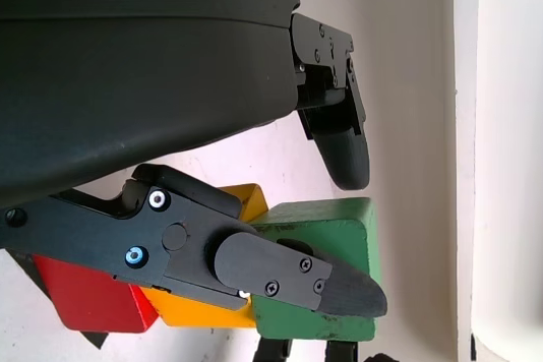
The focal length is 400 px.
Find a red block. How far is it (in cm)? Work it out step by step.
Pixel: (94, 302)
Opposite edges: (49, 291), (157, 318)
Apparent span = √((157 − 49)² + (318 − 291)²) = 111 px
Real span ≈ 4.9 cm
Distance = focal length × real span / apparent span = 400 × 4.9 / 111 = 17.7 cm
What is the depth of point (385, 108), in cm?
61.2
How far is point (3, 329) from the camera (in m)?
0.16
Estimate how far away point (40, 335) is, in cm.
17.1
